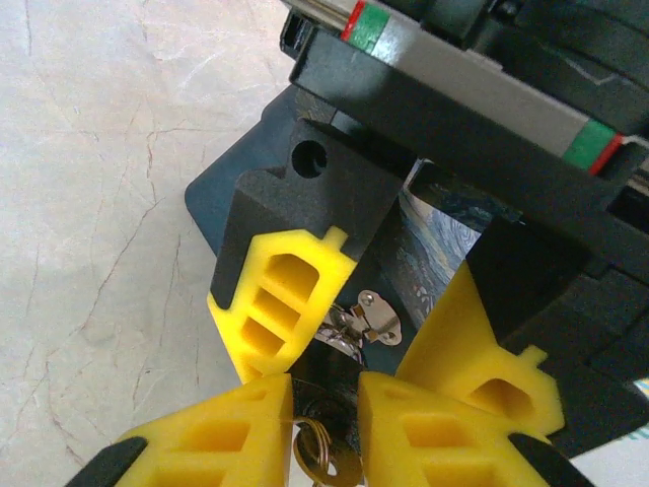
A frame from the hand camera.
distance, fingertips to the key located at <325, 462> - 1.7 centimetres.
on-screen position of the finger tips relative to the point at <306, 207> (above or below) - Below.
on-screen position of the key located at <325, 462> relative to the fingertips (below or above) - Below.
